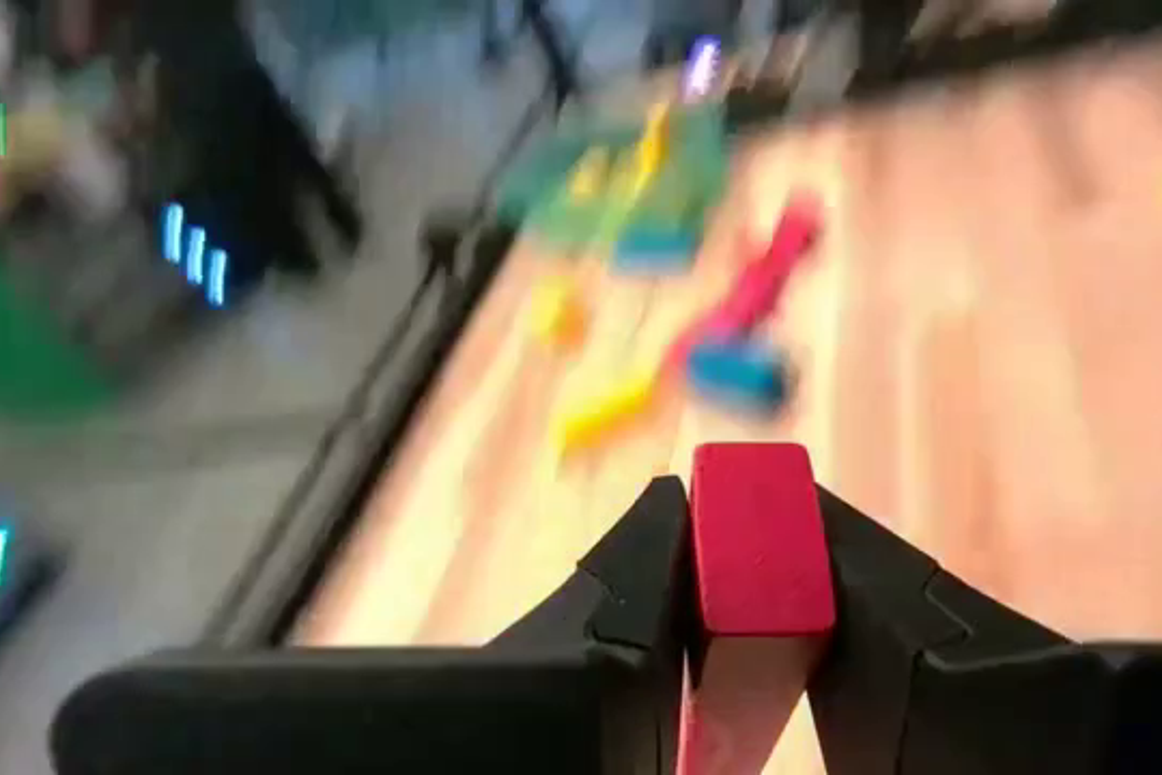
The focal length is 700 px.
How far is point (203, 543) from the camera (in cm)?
200.7
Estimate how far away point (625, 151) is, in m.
0.638
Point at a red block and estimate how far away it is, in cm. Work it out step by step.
Location: (767, 606)
Edge pixels: (699, 607), (832, 613)
Span in pixels = sqrt((832 - 699)^2 + (613 - 607)^2) = 133 px
True span ≈ 1.4 cm
Depth = focal length * true span / span in pixels = 700 * 1.4 / 133 = 7.4 cm
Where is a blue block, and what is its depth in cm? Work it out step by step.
Location: (739, 369)
Edge pixels: (690, 360), (786, 385)
Span in pixels = sqrt((786 - 690)^2 + (385 - 360)^2) = 99 px
True span ≈ 6.1 cm
Depth = focal length * true span / span in pixels = 700 * 6.1 / 99 = 43.1 cm
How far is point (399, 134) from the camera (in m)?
4.142
